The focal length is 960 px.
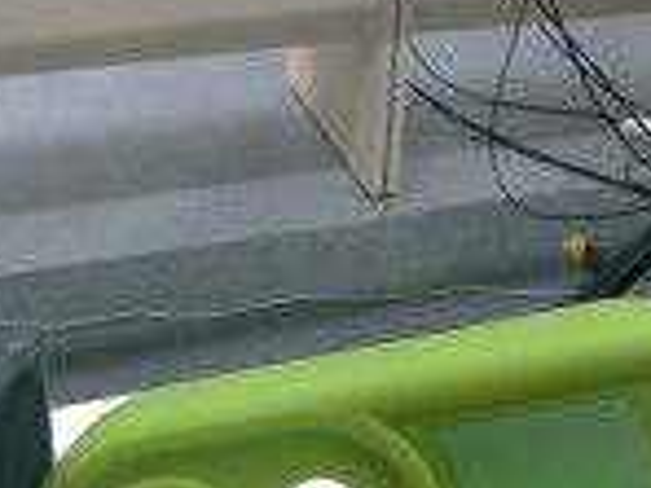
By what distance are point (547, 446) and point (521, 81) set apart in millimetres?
2315

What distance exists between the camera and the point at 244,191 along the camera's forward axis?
1909 mm

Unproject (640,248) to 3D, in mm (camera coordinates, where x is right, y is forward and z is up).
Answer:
(494, 1497, -9)

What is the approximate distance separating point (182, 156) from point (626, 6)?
3.034ft

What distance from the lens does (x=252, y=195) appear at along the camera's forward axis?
1.888 meters

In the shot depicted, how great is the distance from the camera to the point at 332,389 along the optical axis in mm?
86

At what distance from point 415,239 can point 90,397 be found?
66.9 cm

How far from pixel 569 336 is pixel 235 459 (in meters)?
0.032

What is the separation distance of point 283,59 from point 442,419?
7.611 feet

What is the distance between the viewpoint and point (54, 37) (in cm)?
160.5

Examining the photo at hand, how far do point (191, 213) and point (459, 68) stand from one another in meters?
0.859

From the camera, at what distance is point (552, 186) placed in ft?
6.326

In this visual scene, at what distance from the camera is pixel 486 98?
2230mm

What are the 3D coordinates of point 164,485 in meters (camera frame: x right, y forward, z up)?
(-0.015, 0.085, -0.022)

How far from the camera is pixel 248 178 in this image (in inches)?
76.90

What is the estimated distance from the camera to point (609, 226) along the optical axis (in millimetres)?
1808

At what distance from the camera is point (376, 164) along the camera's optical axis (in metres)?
1.873

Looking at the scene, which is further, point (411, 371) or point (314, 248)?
point (314, 248)

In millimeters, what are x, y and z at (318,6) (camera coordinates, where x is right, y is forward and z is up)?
(-10, 1683, 406)
